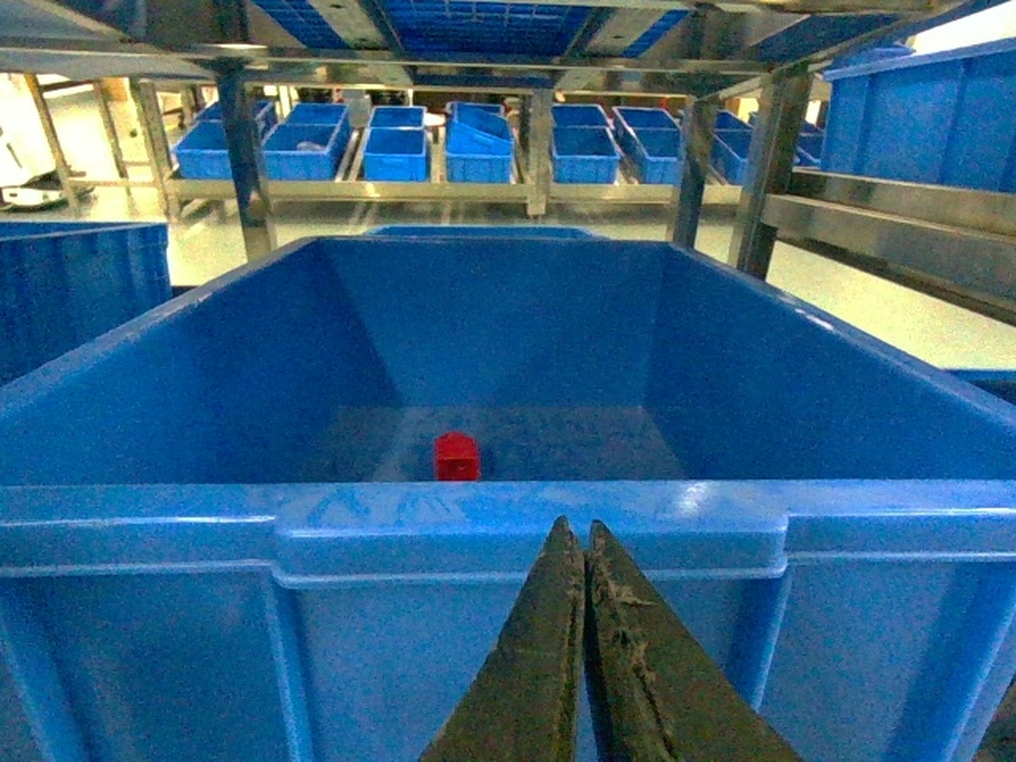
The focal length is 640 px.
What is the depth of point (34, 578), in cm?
15.7
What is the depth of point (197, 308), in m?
0.34
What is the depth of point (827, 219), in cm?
80.2
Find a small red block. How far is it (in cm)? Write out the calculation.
Location: (457, 457)
Endpoints: (434, 455), (480, 455)
Size in the image = 480 - 434 = 46 px
True size ≈ 3.4 cm
Distance from the camera = focal length * true size / size in the image = 640 * 3.4 / 46 = 47.3 cm
